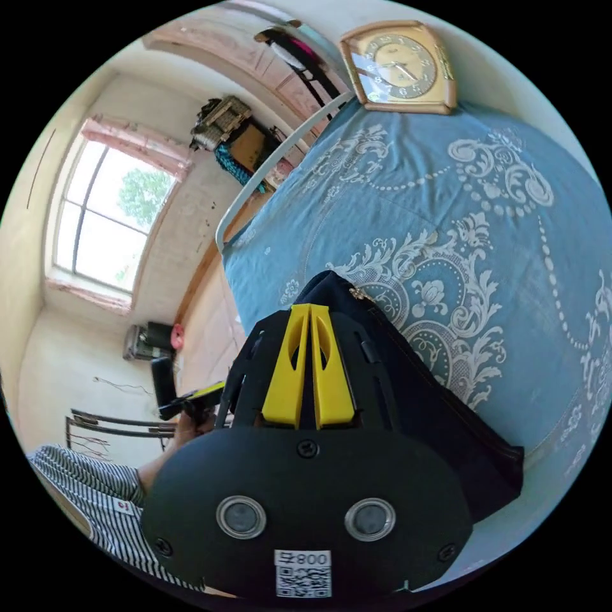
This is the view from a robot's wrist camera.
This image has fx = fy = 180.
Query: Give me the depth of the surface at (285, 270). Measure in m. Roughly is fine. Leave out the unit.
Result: 0.72
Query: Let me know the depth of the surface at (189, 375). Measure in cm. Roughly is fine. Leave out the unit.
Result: 393
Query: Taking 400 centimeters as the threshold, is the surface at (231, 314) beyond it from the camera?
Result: No.
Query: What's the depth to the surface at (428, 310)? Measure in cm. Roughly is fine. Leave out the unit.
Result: 37
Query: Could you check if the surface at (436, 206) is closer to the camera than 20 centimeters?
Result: No.
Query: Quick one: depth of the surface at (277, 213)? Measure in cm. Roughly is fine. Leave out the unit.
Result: 90
